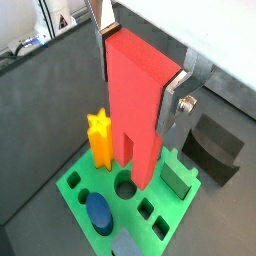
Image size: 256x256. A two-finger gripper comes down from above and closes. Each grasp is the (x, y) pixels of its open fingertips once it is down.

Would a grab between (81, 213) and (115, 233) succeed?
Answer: Yes

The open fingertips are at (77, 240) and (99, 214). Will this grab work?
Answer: No

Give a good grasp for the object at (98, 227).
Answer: [[88, 231], [111, 201]]

